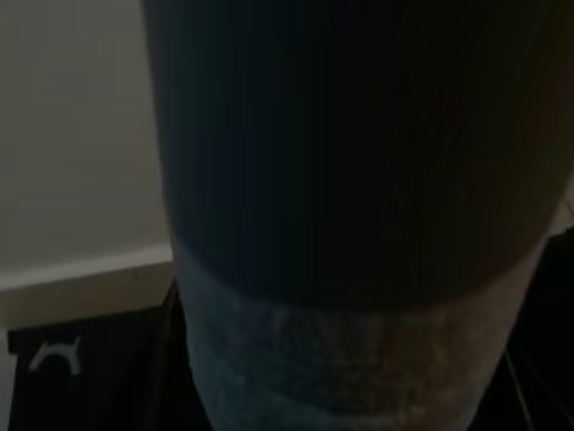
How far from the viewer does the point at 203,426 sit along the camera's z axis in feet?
0.220

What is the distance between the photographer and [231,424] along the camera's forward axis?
0.209 feet

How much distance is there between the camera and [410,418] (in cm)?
6.0

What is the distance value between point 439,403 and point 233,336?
0.055ft

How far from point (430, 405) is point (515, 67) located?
27mm

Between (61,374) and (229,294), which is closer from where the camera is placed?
(229,294)

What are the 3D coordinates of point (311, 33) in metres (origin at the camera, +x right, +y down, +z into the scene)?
(0.002, -0.011, 0.047)

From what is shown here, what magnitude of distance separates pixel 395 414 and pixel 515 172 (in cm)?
2.0

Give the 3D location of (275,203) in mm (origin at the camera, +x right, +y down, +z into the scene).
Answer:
(-1, -1, 56)

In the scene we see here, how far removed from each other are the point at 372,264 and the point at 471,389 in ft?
0.048

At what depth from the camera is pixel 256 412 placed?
61mm

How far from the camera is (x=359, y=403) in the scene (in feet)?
0.192

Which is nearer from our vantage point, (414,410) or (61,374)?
(414,410)

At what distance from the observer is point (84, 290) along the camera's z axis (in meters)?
0.883

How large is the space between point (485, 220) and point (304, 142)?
0.015 m

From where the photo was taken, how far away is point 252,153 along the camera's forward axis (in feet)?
0.178

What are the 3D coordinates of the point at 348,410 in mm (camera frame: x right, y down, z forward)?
(5, 15, 59)

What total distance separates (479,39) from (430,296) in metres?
0.020

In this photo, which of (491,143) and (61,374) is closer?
(491,143)

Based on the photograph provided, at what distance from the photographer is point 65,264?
859 mm

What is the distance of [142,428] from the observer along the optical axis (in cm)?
6.6
